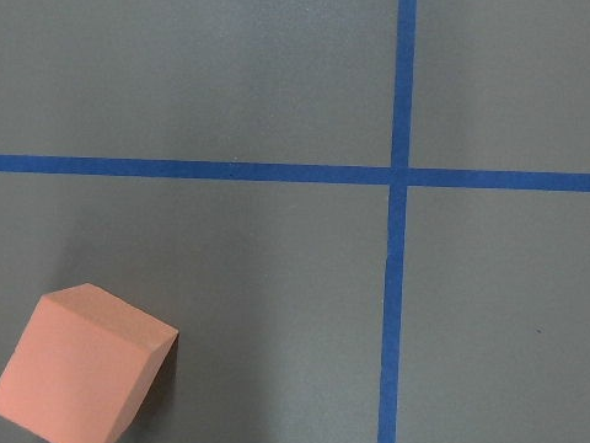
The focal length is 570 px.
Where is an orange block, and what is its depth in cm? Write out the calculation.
Pixel: (87, 358)
Endpoints: (45, 439), (117, 299)
Span in the image = √((117 - 45)² + (439 - 299)²) = 157 px
True span ≈ 8.0 cm
Distance from the camera = focal length × true span / span in the image = 570 × 8.0 / 157 = 29.0 cm
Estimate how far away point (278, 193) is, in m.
0.33
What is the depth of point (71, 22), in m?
0.33
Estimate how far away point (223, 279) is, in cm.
33.1
